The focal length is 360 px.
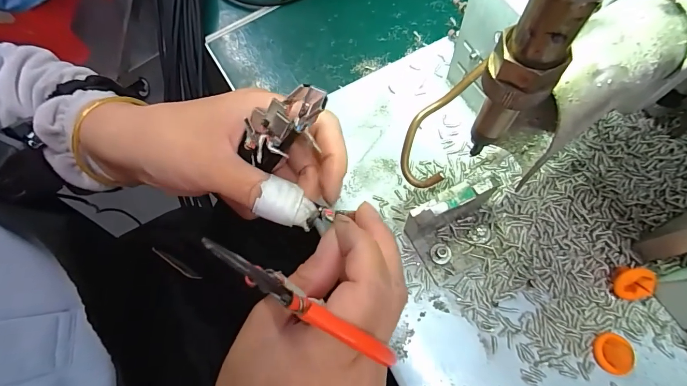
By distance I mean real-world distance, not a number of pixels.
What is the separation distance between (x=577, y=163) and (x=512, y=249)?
73mm

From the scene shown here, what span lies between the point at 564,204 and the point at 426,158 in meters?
0.089

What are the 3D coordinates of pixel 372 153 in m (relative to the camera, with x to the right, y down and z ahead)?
(0.020, -0.027, 0.248)

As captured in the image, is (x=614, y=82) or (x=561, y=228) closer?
(x=614, y=82)

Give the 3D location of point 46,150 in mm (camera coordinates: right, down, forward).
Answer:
(-175, -25, 213)

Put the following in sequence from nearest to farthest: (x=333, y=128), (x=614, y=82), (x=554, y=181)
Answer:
(x=614, y=82) < (x=333, y=128) < (x=554, y=181)

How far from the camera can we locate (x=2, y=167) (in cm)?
19.2

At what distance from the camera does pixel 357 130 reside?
0.256m

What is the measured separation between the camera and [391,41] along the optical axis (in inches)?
11.77

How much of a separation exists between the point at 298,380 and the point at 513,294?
0.456ft

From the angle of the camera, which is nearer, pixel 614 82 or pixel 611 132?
pixel 614 82

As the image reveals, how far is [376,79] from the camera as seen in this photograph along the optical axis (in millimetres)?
268

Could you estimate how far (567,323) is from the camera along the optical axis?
0.201m

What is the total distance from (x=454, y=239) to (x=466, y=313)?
0.142 ft

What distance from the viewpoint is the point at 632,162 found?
228 millimetres

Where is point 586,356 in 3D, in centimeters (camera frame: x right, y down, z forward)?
(13.2, 8.9, 19.5)

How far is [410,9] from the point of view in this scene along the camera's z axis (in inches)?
12.14

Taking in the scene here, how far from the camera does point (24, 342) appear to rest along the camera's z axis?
0.177m

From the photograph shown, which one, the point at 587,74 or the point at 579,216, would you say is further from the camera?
the point at 579,216

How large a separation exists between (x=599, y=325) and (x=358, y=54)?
0.808ft

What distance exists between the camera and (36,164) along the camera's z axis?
8.04 inches

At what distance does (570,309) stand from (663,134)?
13.3cm

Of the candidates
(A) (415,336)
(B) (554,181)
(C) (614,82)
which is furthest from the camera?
(B) (554,181)
